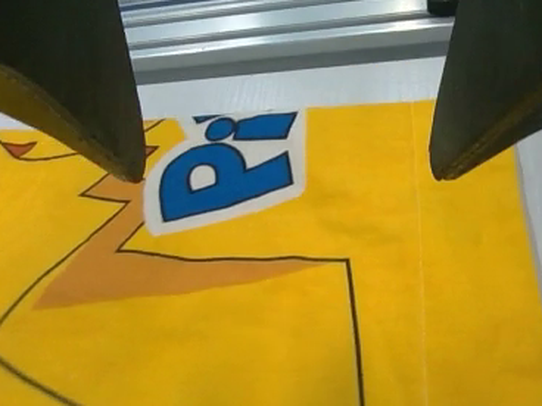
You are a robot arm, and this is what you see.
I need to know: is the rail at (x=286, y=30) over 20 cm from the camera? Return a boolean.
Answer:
true
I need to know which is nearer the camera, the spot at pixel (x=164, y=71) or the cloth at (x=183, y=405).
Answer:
the cloth at (x=183, y=405)
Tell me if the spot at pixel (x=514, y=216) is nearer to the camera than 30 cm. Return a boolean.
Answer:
true
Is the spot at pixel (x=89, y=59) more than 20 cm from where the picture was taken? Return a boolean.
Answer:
false
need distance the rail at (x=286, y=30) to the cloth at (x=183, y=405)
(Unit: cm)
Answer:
25.5 cm
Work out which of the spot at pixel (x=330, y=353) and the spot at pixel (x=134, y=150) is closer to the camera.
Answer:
the spot at pixel (x=134, y=150)
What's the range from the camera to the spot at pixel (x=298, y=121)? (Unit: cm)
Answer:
30.0 cm
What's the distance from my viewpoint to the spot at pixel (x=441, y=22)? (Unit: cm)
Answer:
33.7 cm
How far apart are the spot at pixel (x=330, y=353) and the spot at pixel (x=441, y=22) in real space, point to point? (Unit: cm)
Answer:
22.3 cm
